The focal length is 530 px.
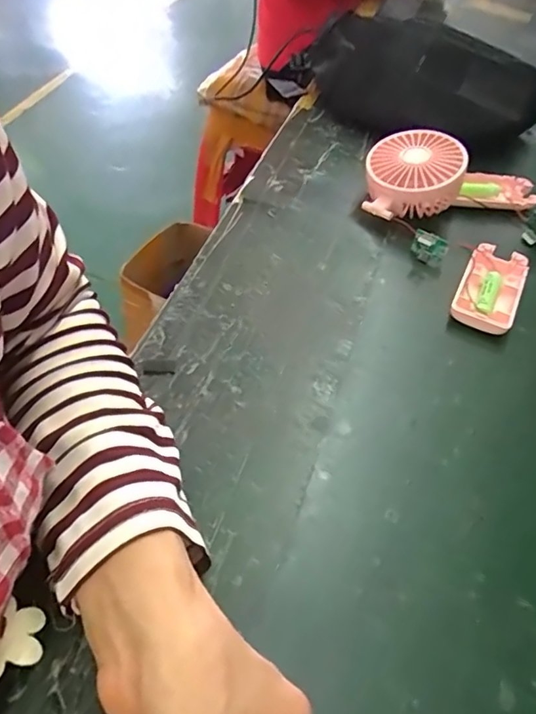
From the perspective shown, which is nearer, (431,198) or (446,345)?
(446,345)

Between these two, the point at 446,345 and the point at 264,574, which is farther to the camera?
the point at 446,345

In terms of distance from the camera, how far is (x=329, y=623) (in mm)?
285

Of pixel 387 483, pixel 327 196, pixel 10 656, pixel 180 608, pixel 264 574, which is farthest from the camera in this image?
pixel 327 196

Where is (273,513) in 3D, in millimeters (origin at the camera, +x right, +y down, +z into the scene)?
(3, 92, 318)

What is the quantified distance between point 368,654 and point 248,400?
0.530 ft

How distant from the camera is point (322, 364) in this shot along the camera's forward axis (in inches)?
15.16

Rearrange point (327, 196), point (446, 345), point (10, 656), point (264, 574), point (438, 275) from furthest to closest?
point (327, 196), point (438, 275), point (446, 345), point (264, 574), point (10, 656)

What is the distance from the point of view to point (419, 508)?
0.33 m

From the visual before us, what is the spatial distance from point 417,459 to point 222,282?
0.662ft

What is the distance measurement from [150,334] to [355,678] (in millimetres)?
250

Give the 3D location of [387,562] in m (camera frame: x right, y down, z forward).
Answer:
(0.067, 0.116, 0.305)

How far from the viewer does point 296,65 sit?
0.66 meters

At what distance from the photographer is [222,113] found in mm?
1029

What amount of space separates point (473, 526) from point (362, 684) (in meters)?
0.11

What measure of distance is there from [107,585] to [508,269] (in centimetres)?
38.9

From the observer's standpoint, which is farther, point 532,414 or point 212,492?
point 532,414

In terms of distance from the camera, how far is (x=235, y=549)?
304mm

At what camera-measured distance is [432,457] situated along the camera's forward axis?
13.61 inches

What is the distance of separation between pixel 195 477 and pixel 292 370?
0.10m

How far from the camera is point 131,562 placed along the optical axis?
0.22 m

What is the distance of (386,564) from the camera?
305 millimetres

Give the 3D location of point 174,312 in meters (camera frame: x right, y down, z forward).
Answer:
(-0.073, -0.035, 0.409)
